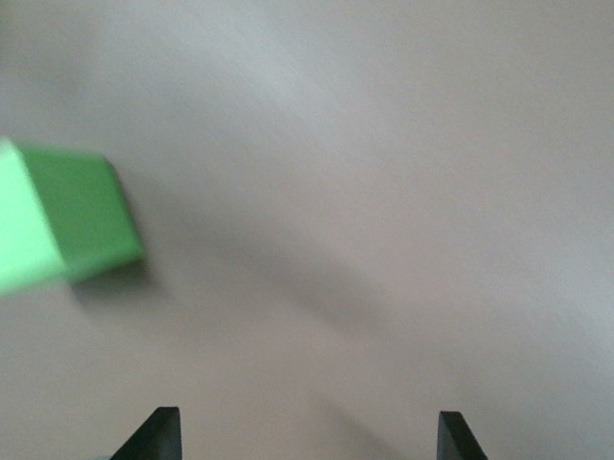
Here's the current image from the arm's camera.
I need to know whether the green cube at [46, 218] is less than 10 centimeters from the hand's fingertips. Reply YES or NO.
NO
